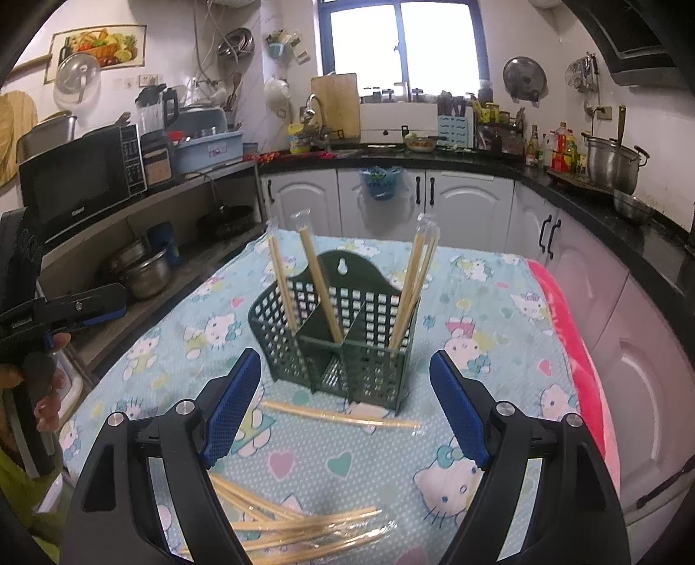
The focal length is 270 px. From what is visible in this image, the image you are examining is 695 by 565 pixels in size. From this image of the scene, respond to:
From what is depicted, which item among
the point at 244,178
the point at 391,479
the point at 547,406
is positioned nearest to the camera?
the point at 391,479

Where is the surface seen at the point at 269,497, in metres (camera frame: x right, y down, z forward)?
(-0.076, 0.212, 0.196)

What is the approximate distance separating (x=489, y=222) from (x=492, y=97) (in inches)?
35.00

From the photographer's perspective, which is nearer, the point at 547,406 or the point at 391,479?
the point at 391,479

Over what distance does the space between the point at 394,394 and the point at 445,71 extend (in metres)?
1.847

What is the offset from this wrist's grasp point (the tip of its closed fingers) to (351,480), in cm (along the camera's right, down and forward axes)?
(0.5, 15.8, 8.4)

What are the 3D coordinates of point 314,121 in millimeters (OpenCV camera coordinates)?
(-182, -967, 1355)

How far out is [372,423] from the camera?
10.55 inches

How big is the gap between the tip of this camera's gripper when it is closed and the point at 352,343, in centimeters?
11.5

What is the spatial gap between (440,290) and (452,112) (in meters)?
1.397

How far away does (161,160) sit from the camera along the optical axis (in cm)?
71.6

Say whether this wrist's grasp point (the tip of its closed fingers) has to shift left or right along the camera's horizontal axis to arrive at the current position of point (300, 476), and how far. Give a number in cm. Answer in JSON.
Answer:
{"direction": "left", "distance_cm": 4.6}

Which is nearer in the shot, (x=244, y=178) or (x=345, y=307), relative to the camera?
(x=345, y=307)

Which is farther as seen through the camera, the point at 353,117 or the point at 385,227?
the point at 353,117

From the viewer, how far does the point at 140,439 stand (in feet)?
0.174

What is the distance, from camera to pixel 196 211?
4.255 ft

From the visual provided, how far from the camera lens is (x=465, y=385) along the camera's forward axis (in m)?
0.085

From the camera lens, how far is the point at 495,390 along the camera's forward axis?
0.281m

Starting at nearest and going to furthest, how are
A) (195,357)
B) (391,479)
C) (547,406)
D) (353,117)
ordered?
(391,479)
(547,406)
(195,357)
(353,117)

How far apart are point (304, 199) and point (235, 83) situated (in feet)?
3.070

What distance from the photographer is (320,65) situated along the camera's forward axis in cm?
135.2

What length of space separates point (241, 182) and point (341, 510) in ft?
4.876

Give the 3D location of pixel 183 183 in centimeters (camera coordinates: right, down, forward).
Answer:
(-60.9, -38.3, 82.3)

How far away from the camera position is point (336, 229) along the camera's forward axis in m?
1.326

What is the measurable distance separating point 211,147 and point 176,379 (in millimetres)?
1057

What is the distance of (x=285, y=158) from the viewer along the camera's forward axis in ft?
3.921

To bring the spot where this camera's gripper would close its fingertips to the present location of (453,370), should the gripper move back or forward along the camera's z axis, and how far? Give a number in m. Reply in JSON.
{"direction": "back", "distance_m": 0.035}
